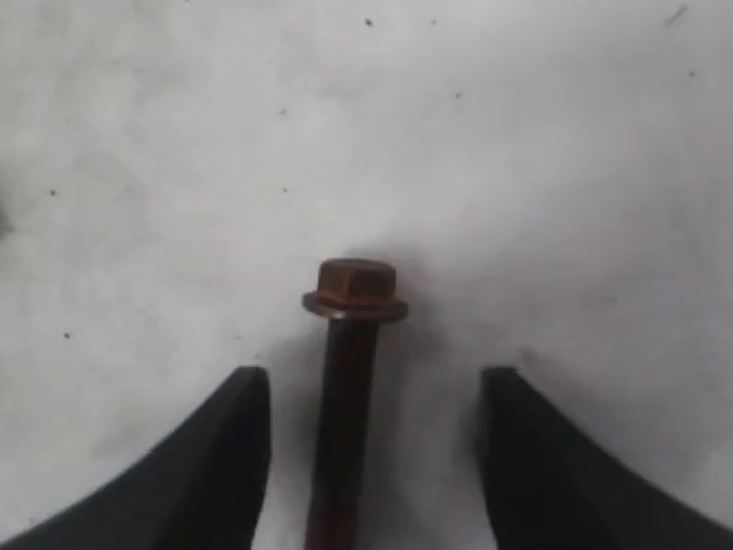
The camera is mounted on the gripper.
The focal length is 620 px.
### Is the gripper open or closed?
The gripper is open.

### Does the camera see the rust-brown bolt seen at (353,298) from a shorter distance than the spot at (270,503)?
Yes

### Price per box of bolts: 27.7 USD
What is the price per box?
27.7 USD

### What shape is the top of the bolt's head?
It is hexagonal, with a round flange below it.

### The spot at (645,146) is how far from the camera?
Roughly 120 mm

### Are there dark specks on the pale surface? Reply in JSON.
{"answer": "yes"}

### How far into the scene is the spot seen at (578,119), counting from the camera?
Roughly 122 mm

